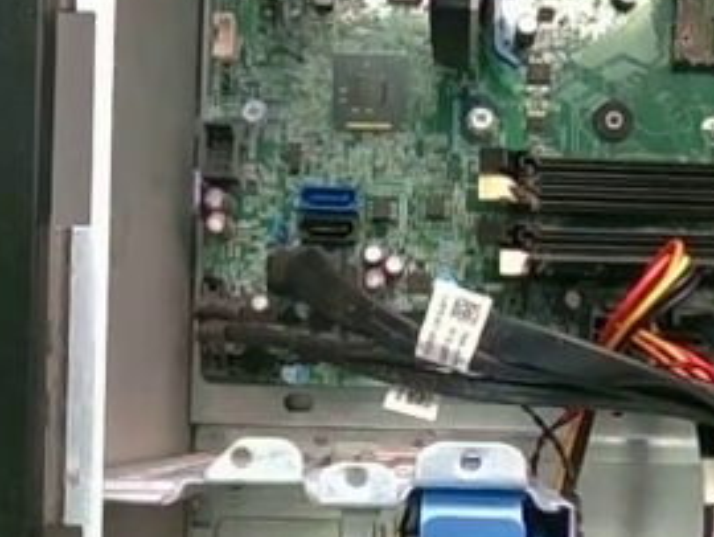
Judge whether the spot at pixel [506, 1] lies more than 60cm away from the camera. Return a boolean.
False
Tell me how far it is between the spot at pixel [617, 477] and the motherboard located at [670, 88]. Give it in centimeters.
11.7cm
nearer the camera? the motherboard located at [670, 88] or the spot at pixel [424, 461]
The spot at pixel [424, 461]
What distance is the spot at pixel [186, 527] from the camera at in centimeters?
31.6cm
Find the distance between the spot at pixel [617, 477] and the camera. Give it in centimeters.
31.1cm
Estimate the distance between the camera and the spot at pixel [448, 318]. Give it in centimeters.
23.3cm
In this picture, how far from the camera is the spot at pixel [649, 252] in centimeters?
29.3cm
